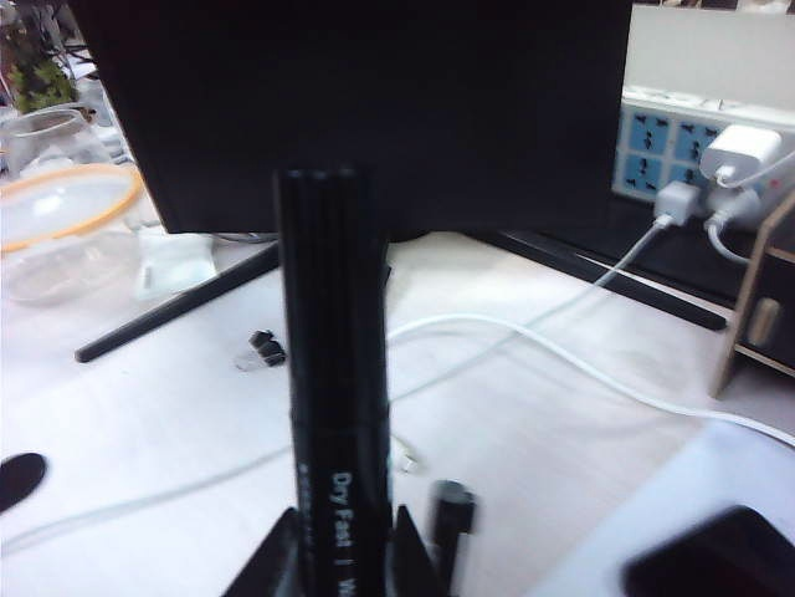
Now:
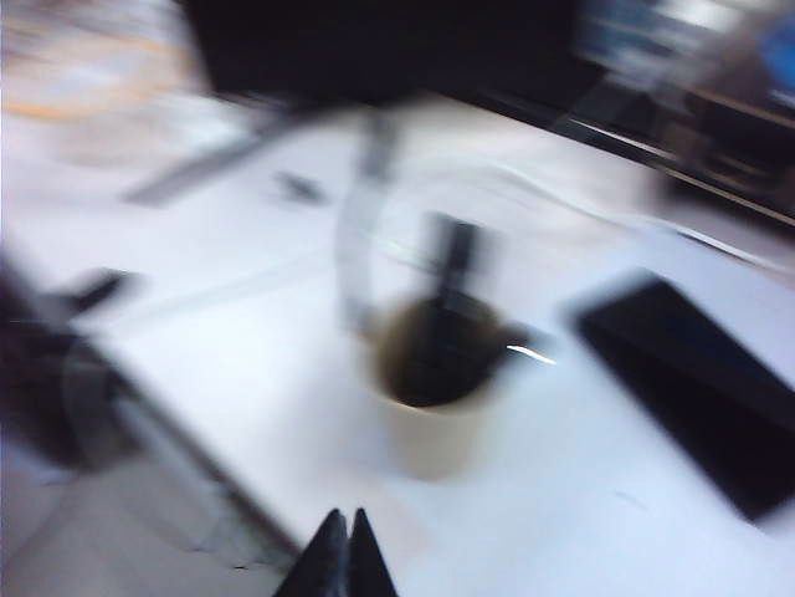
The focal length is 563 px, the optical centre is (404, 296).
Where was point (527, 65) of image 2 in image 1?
[560, 208]
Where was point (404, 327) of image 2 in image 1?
out of view
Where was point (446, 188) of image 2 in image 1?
[459, 353]
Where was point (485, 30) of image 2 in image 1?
[507, 169]
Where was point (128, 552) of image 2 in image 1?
out of view
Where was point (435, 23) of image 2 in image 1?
[448, 161]
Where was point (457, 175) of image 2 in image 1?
[474, 337]
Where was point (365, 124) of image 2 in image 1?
hidden
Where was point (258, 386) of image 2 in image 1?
out of view
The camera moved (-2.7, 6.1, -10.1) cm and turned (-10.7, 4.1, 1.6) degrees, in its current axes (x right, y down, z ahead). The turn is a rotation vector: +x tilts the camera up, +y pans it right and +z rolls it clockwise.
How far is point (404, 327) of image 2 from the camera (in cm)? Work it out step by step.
Same point in image 1: out of view, so can't triangulate
Depth ≈ 30.1 cm
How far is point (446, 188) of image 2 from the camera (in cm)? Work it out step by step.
Same point in image 1: (459, 353)
Lens distortion: small
With the camera's turn undone = (459, 353) rotated by (10.7, -4.1, -1.6) degrees = (418, 247)
Shift in y = 247 - 188 = 59 px
Pixels from centre = 247 - 296 = -49 px
Depth = (focal length · move down - pixels from centre · move ahead) / shift = (563 · 6.1 - (-49) · (-10.1)) / 59 = (3434.3 - 494.9) / 59 = 2939.4 / 59 = 49.8 cm
